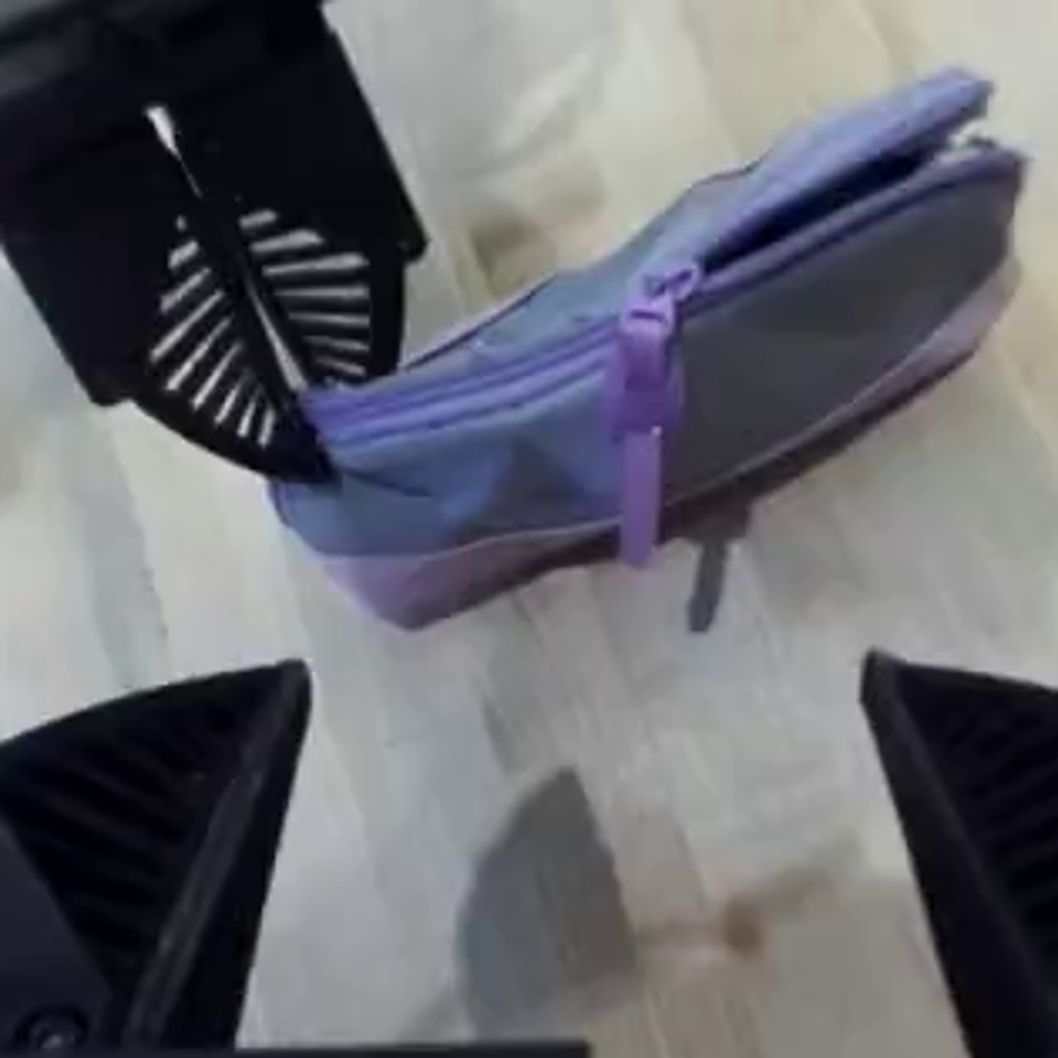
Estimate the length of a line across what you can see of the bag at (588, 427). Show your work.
Physical span ≈ 20.4 cm
Endpoints: (328, 567), (1015, 199)
Span in pixels = √((1015 - 328)² + (567 - 199)²) = 779 px
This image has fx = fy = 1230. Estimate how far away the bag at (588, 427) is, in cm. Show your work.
Distance from the camera = focal length × physical span / span in pixels = 1230 × 20.4 / 779 = 32.2 cm
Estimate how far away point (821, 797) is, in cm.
35.0
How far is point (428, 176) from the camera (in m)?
0.416
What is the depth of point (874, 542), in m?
0.361
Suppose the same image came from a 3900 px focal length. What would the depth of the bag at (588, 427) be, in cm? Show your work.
Distance from the camera = focal length × physical span / span in pixels = 3900 × 20.4 / 779 = 102.1 cm
